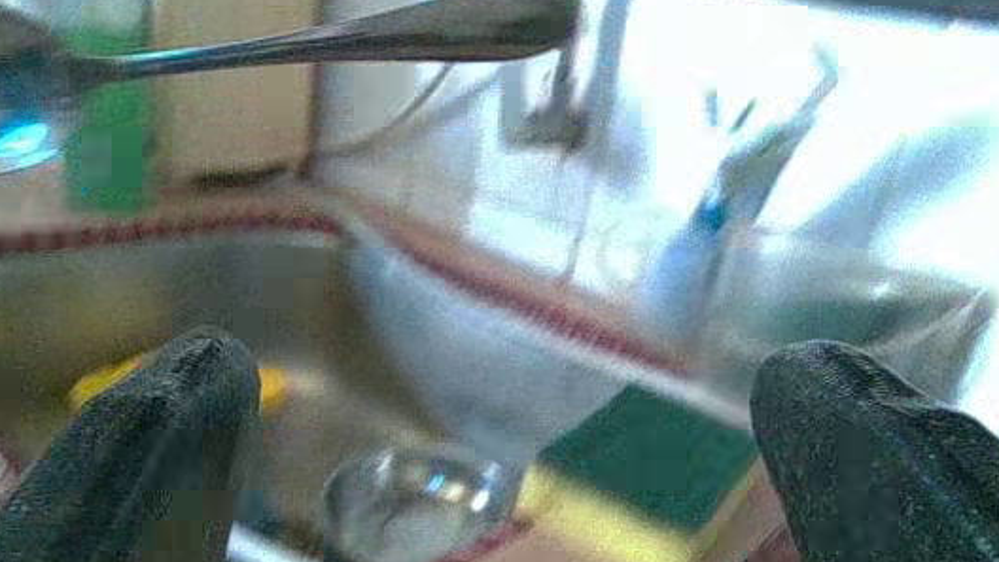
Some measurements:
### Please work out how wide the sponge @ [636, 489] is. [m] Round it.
0.07 m

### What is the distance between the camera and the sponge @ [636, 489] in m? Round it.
0.28 m

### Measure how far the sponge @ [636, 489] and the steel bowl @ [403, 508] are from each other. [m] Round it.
0.28 m

